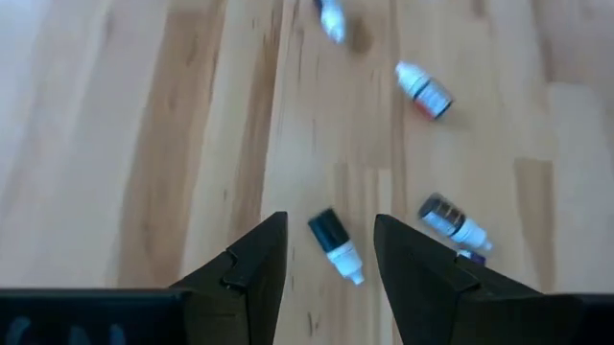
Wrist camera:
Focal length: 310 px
find the forward offset of the white cap near (357, 277) from the fingertips along the tool axis
No need to be exact. Spell it out. -> Six centimetres
With depth held fixed, what translation aligns the gripper with the white cap near (357, 277)? No need to be exact. Spell it out. -> Right by two centimetres, down by seven centimetres
how much to nudge the hand left or right for the dark food coloring bottle near (439, 214)
No need to be exact. Spell it out. -> Right by seven centimetres
How far past the fingertips, in the pointing direction, is the dark food coloring bottle near (439, 214)? No need to be exact. Spell it out. -> Eight centimetres
